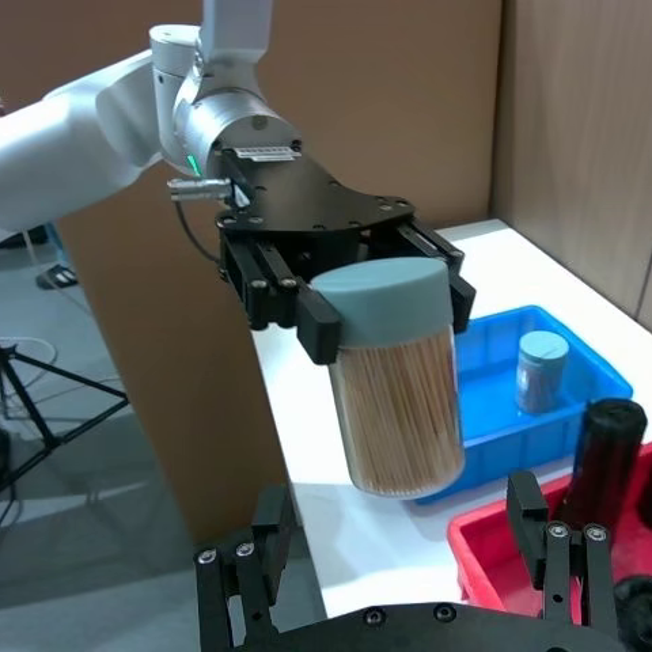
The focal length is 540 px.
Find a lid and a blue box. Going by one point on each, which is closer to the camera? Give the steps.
Lid: at (393, 302), depth ≈ 17.6 cm
Blue box: at (507, 440), depth ≈ 49.2 cm
Comparison: 17.6 < 49.2
Closer to the camera: lid
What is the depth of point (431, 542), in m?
0.475
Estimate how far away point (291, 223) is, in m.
0.216
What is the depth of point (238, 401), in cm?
101.7
